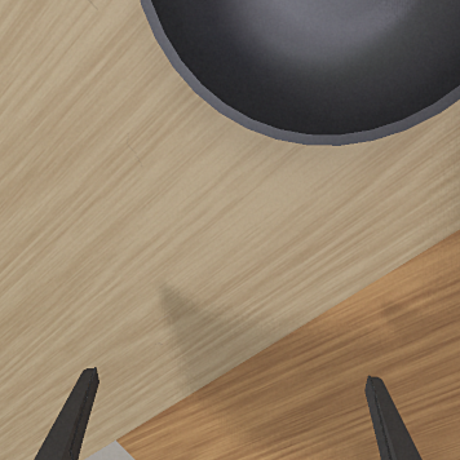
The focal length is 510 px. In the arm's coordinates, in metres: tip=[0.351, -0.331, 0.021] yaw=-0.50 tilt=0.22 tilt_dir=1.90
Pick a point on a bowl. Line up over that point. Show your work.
Bowl: pixel (340, 14)
Spot straight below the gripper: (256, 283)
Gap right in the image: about 0.021 m
Gap up in the image: about 0.093 m
Image right, in the arm's axes = (cos(yaw), sin(yaw)) = (cos(-0.50), sin(-0.50)) = (0.878, -0.479)
Image up, in the arm's axes = (-sin(yaw), cos(yaw)) = (0.479, 0.878)
Move = gap right * image right + gap up * image up = 0.021 * (0.878, -0.479) + 0.093 * (0.479, 0.878) = (0.063, 0.072) m
Goal = tip + move = (0.351, -0.331) + (0.063, 0.072) = (0.414, -0.259) m
Length of the move = sqrt(0.063^2 + 0.072^2) = 0.096 m
Lined up to begin with (within 0.02 m)? 0.096 >= 0.02, so no
